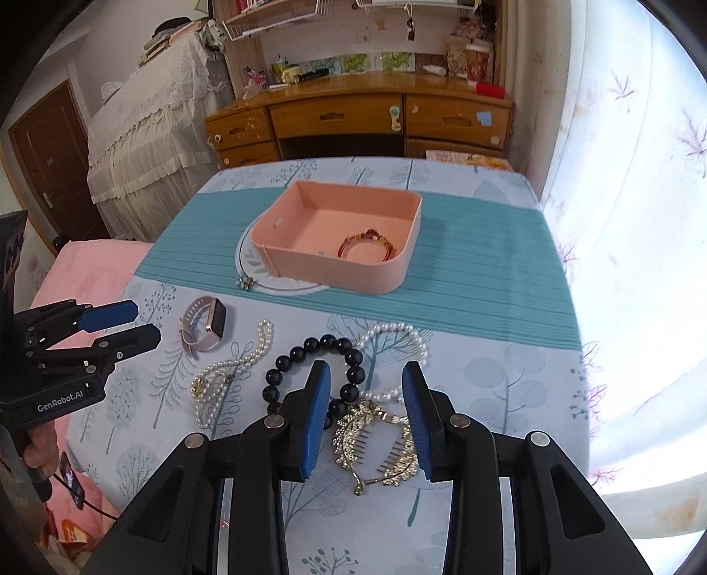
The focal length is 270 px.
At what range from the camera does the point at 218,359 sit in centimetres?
25.4

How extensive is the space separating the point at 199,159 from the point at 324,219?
1092 mm

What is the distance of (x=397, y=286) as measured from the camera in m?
0.283

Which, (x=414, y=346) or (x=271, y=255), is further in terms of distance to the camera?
(x=271, y=255)

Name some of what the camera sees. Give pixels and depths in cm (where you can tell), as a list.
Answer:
- gold hair comb (376, 442): 19.7 cm
- black bead bracelet (309, 348)
- white pearl bracelet (398, 332)
- red bracelet (367, 246)
- pink box (336, 270): 26.3 cm

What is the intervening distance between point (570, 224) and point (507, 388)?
0.393 meters

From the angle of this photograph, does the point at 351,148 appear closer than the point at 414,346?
No

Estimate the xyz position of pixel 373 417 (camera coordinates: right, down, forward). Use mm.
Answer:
(7, 90, 205)

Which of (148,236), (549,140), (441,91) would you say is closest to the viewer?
(549,140)

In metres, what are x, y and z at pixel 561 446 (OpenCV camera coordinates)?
(0.174, 0.125, 0.168)

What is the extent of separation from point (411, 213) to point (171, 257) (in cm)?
38.7

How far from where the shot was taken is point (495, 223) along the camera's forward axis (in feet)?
1.081

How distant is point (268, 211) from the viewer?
30.7 centimetres

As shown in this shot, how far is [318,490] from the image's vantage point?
0.583ft

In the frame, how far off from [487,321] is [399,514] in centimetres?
19.4

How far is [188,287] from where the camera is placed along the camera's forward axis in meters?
0.320

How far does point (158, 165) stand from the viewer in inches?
36.06

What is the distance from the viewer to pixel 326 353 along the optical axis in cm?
24.8
